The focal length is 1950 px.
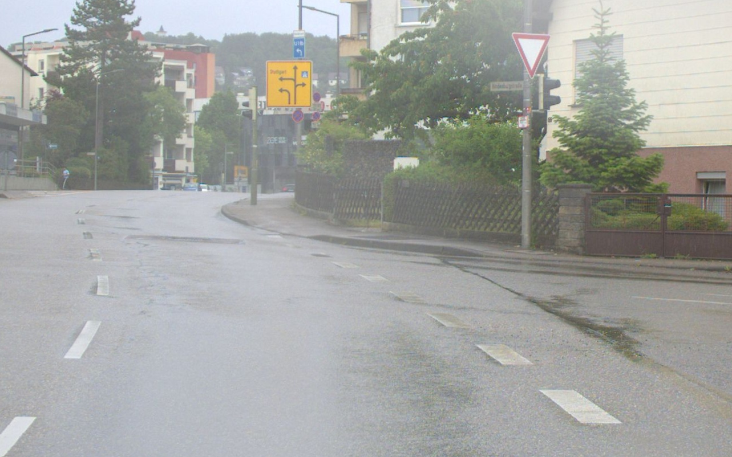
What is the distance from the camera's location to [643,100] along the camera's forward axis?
32608mm

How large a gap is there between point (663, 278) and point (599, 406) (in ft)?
42.6

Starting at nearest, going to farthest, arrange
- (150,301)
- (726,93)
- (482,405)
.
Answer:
(482,405) → (150,301) → (726,93)

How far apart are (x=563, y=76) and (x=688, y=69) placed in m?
4.10

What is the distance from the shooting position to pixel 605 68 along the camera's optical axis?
32.5m

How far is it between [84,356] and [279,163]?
48.7 m

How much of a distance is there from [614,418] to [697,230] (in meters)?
20.7

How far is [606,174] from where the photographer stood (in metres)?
32.1

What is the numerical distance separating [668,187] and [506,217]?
284 cm

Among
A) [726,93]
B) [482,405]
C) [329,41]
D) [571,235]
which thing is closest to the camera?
[482,405]

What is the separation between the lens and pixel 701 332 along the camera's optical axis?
1708cm

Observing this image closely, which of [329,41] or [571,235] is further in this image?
[329,41]

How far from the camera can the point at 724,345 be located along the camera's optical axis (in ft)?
52.4

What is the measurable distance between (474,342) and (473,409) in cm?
399

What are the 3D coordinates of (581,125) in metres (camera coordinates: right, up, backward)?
(3.61, 1.73, -32.69)

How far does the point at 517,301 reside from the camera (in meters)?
20.5

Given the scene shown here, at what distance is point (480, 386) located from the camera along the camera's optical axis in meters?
13.1

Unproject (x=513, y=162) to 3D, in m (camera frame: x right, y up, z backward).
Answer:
(2.76, 1.24, -36.53)

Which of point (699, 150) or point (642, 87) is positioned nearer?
point (642, 87)

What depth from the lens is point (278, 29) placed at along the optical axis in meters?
62.5

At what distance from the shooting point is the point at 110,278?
22.3 m

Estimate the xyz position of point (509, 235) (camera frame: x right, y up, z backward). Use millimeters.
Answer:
(2433, -110, -32995)

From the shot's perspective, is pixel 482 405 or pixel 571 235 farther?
pixel 571 235
